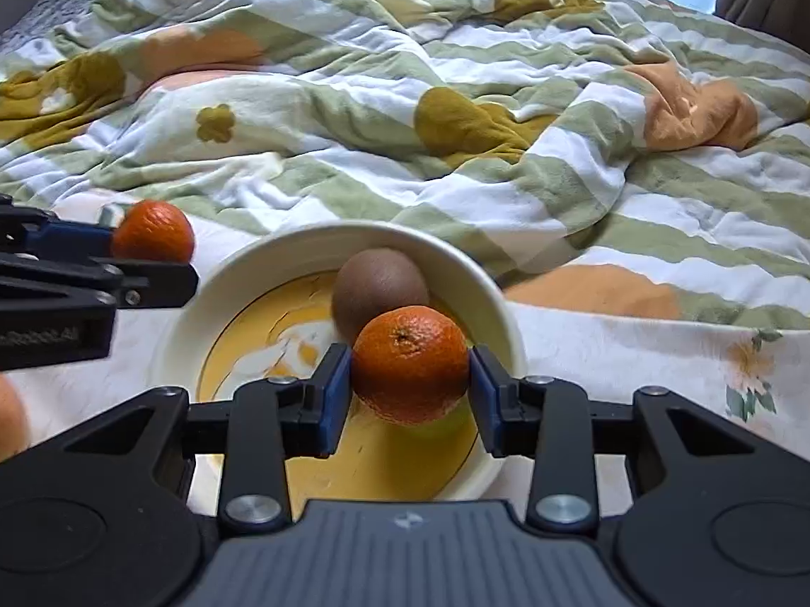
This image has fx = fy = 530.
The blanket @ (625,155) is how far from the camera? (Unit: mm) Roughly 631 mm from the viewpoint.
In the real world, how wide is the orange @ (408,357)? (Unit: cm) About 2.8 cm, judging by the image.
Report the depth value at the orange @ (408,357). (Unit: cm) About 12.1 cm.
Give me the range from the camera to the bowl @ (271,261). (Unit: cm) 31.2 cm or so.
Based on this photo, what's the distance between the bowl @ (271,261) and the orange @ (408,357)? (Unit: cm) roughly 20.8 cm
